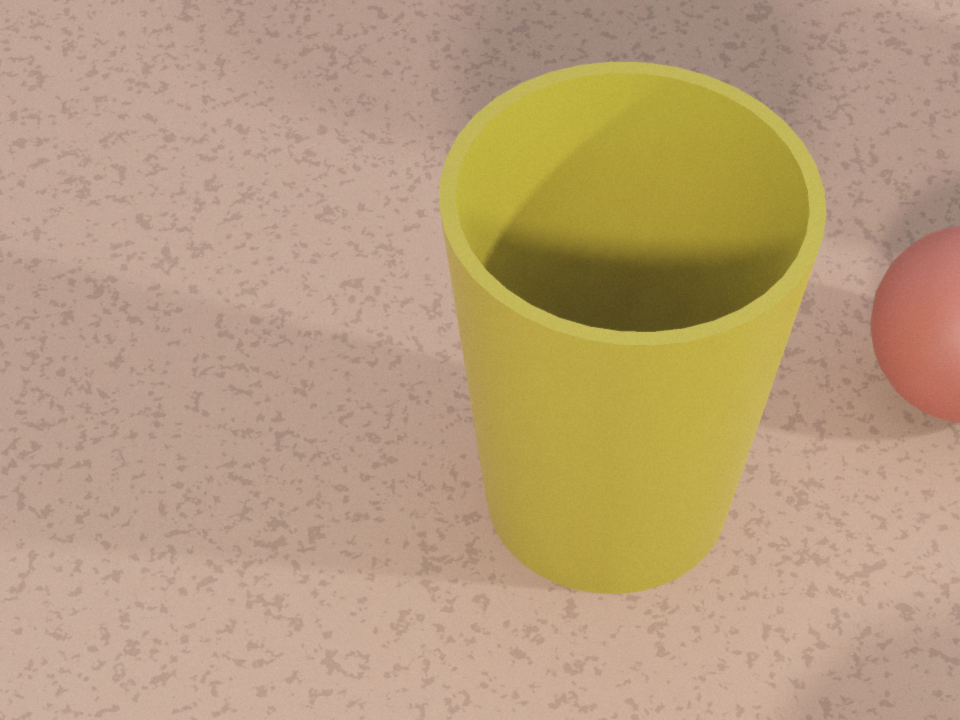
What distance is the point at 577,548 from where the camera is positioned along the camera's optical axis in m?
0.59

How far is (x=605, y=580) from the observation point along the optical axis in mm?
595

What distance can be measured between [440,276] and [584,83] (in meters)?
0.09

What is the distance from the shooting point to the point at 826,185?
67.1 centimetres

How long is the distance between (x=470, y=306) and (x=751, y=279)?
2.55 inches

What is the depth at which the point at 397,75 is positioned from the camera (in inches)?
27.18

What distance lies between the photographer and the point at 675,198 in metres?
0.59

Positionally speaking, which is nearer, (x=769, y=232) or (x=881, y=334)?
(x=769, y=232)

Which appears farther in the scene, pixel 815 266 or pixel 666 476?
pixel 815 266

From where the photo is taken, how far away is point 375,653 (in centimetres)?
58.9

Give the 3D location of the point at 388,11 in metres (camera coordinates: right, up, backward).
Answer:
(-0.021, 0.080, -0.704)

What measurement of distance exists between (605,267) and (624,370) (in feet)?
0.23

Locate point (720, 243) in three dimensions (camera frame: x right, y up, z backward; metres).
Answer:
(0.046, 0.022, -0.586)

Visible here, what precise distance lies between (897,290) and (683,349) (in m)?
0.10

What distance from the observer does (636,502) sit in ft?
1.87

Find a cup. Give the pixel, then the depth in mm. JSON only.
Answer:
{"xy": [625, 250], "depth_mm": 598}

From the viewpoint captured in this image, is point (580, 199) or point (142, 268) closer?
point (580, 199)

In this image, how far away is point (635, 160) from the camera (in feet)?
1.91
